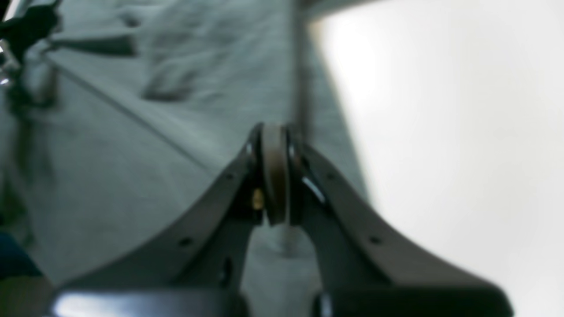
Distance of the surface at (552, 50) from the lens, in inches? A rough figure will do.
5 inches
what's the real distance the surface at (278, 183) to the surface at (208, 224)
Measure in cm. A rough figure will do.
4 centimetres
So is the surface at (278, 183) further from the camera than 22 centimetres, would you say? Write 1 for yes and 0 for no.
0
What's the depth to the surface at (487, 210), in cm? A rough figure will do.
13 centimetres
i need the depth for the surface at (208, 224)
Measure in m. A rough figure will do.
0.06 metres
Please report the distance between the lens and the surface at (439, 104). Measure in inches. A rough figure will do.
6 inches
